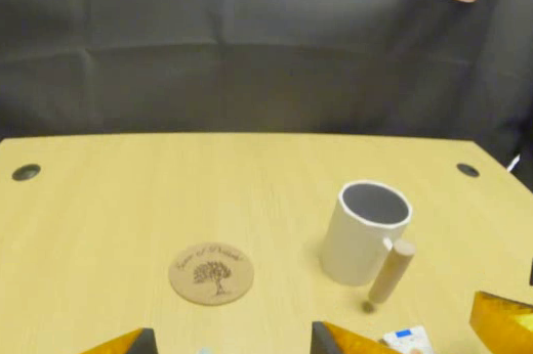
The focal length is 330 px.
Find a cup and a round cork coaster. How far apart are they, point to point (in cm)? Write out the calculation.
Cup: pixel (373, 209), depth ≈ 34.8 cm
Round cork coaster: pixel (209, 270), depth ≈ 35.9 cm
Difference across the image ≈ 20.2 cm
Depth difference = 35.9 - 34.8 = 1.1 cm
Distance = √(difference across the image² + depth difference²) = √(20.2² + 1.1²) = 20.2 cm
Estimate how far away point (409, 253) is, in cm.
25.4
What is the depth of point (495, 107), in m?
0.764
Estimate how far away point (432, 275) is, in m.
0.344
